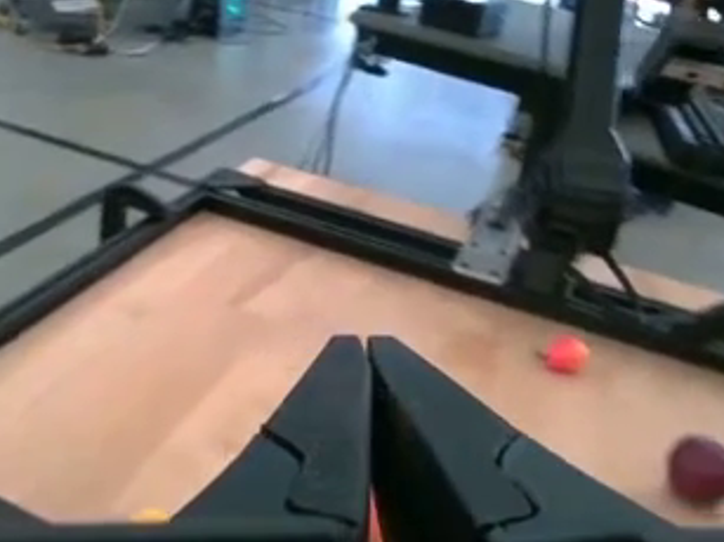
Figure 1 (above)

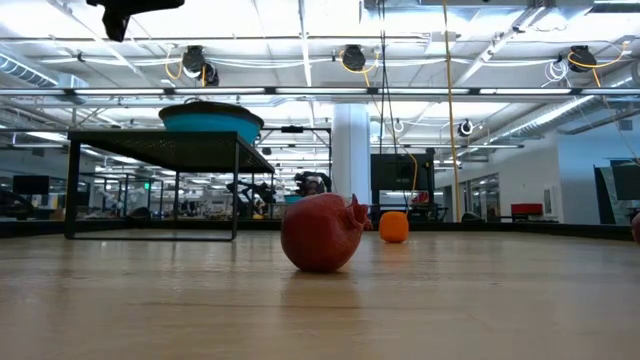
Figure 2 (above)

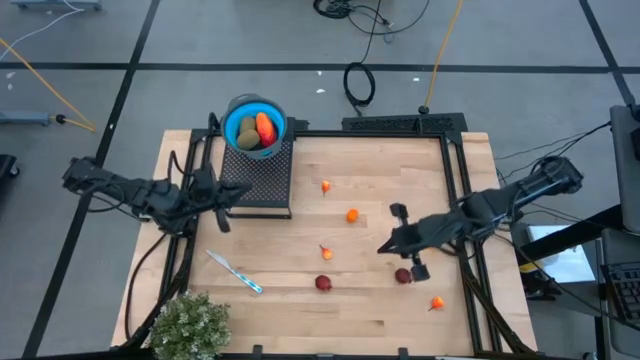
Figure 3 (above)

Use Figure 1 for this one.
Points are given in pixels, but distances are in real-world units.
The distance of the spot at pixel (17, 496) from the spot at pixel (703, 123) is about 103.8 cm.
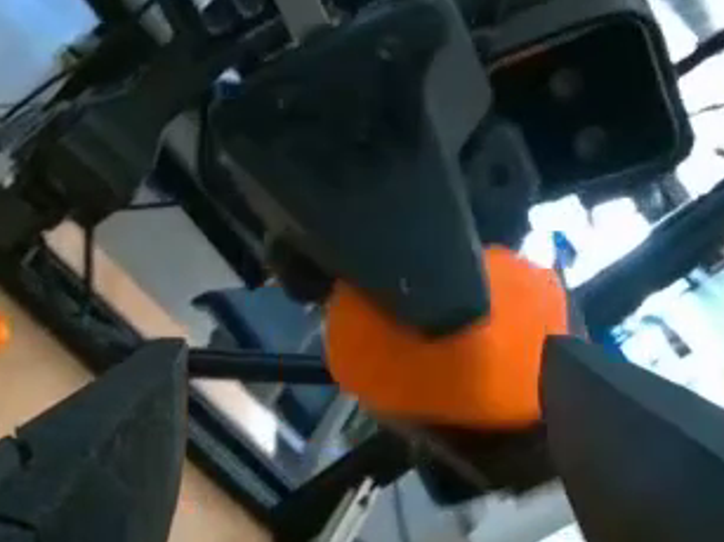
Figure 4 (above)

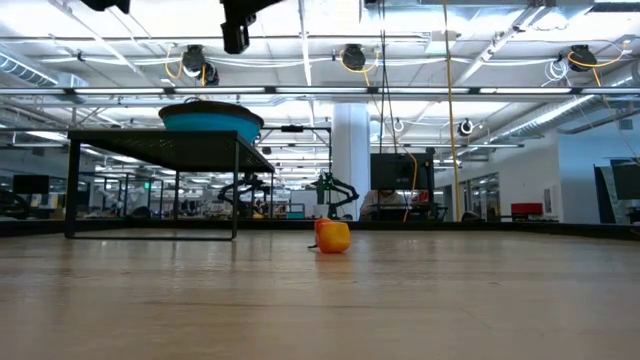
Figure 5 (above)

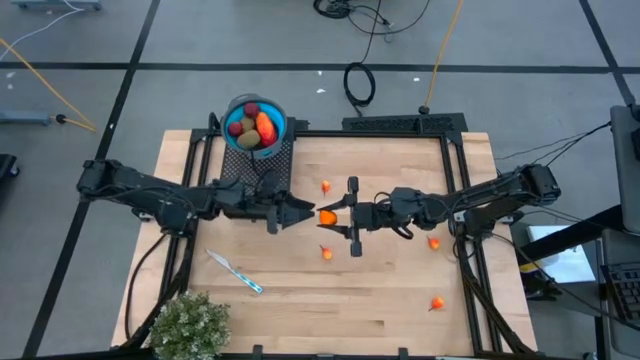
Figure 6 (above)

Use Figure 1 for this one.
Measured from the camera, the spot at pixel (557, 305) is 76.0 cm away.
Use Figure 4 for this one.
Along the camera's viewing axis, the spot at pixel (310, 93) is 16.1 cm out.
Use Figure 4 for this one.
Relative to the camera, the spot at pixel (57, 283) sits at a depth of 61.2 cm.
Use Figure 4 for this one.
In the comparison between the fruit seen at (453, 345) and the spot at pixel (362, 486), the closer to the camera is the fruit seen at (453, 345).
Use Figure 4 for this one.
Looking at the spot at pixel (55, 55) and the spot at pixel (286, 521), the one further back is the spot at pixel (55, 55).
